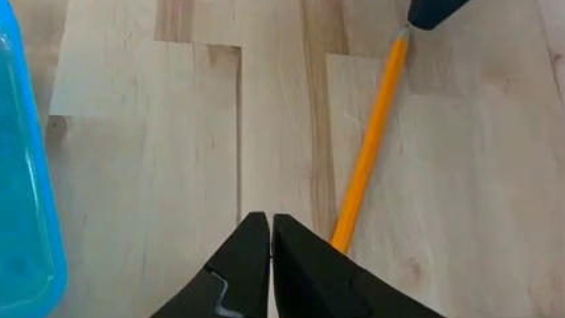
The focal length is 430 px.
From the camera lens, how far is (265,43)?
8.74 inches

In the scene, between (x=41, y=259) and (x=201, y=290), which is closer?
(x=201, y=290)

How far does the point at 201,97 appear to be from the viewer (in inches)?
7.97

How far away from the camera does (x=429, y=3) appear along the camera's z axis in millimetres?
223

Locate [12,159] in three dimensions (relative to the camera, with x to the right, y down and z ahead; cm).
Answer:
(-11.4, 0.0, 16.8)

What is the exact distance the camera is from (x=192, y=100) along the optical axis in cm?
20.1

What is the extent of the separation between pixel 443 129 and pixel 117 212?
0.545ft

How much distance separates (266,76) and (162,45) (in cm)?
5.4

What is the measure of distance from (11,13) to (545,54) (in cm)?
28.6

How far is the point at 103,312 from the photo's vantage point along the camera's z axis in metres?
0.162

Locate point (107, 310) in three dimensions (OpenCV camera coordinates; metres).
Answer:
(-0.069, 0.060, 0.162)

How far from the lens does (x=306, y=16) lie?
0.234 m

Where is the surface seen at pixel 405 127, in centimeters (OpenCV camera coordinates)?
(6.1, -1.6, 22.5)

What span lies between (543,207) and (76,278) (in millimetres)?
223

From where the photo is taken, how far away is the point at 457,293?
0.667ft

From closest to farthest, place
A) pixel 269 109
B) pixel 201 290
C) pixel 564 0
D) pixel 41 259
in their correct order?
pixel 201 290
pixel 41 259
pixel 269 109
pixel 564 0

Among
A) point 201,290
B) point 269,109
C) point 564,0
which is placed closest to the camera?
point 201,290

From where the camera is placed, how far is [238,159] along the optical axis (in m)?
0.196

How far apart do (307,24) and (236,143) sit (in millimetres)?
81

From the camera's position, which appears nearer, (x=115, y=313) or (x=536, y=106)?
(x=115, y=313)

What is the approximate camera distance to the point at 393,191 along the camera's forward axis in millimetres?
211
